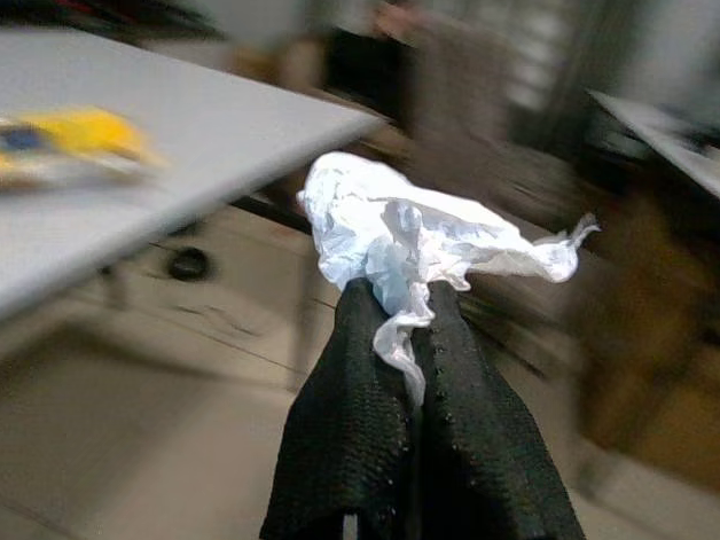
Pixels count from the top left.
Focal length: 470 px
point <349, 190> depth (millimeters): 110
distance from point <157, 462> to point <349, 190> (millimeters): 965
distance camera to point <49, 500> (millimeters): 838
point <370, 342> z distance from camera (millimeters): 69
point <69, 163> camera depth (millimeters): 378
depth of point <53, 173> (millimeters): 376
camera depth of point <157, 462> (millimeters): 899
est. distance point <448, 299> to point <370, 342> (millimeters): 21
